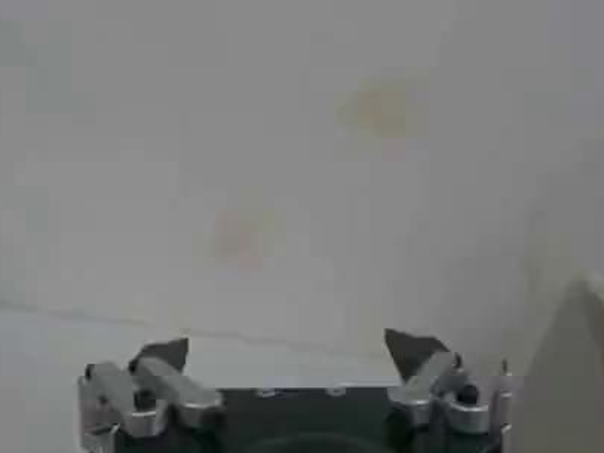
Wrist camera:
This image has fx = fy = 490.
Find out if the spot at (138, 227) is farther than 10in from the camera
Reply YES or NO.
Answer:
YES.
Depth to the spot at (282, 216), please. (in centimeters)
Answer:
61.0cm.
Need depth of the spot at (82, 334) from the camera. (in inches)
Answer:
23.8in or so.
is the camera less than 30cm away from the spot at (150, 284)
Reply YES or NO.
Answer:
NO.
